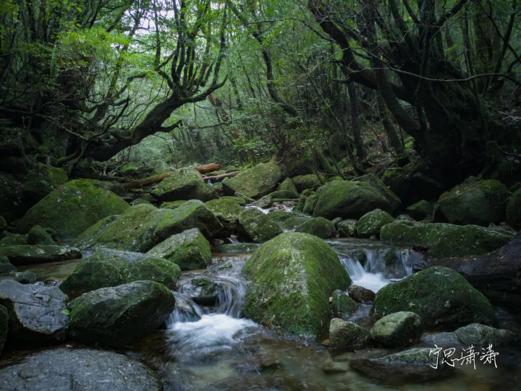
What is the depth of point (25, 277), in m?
5.395
